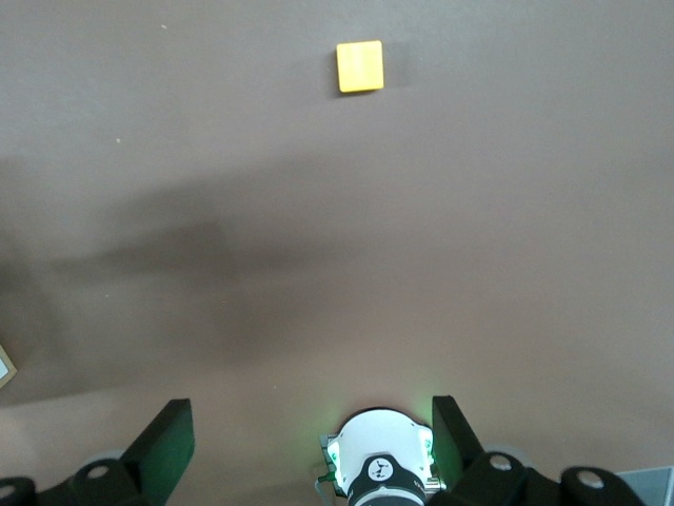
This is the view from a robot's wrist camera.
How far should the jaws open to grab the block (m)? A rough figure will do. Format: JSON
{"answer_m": 0.05}
